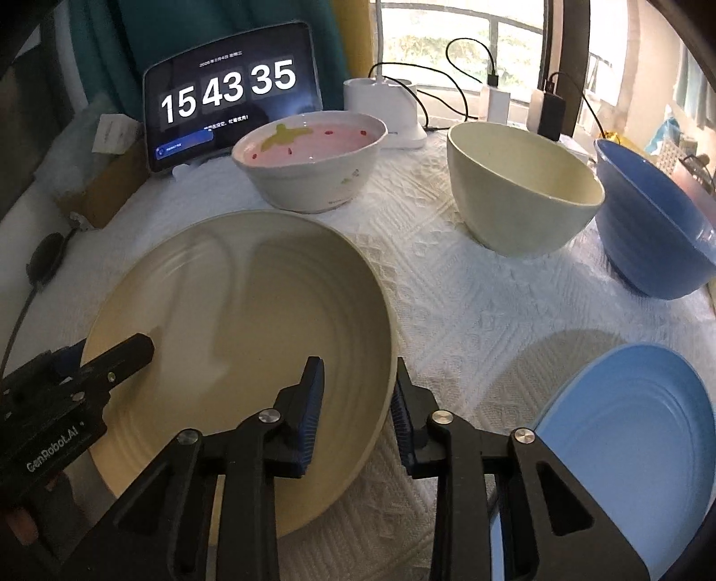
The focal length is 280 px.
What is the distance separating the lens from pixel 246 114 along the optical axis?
27.0cm

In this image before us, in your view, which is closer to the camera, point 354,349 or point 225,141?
point 354,349

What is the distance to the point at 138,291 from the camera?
5.82 inches

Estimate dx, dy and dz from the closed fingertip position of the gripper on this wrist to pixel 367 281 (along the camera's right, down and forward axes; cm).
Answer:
(0.5, -4.1, 0.3)

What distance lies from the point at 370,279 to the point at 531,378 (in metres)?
0.100

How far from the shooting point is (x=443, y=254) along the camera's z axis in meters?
0.173

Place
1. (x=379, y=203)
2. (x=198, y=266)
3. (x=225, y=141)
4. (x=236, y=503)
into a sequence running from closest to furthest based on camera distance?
(x=236, y=503)
(x=198, y=266)
(x=379, y=203)
(x=225, y=141)

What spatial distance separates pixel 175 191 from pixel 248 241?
184mm

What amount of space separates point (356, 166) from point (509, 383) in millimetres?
155

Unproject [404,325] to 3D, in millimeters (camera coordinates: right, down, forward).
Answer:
(27, 18, 144)

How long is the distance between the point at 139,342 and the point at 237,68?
33.6 centimetres

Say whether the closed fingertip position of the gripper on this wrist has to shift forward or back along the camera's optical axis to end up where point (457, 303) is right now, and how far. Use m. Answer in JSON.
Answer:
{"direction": "forward", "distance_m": 0.021}

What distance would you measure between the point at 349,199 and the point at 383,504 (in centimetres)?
19.2

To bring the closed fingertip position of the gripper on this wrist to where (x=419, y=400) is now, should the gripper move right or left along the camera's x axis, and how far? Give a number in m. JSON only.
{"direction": "right", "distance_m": 0.021}

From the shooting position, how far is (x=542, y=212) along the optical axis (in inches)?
4.56

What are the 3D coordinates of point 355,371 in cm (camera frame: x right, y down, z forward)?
(0.1, 3.5, 11.9)

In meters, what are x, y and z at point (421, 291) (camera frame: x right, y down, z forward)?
(0.039, -0.001, 0.157)

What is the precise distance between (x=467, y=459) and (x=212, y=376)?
0.127 metres

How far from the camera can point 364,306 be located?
13.0 centimetres

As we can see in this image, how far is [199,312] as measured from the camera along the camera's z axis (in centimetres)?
15.3

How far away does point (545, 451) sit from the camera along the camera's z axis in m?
0.055

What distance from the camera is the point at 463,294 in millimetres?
153

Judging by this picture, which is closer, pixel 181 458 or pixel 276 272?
pixel 181 458

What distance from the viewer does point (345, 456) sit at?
0.094 meters

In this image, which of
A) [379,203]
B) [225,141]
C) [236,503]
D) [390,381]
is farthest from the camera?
[225,141]

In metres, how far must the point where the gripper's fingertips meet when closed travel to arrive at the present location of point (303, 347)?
0.029

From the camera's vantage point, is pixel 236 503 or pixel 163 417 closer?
pixel 236 503
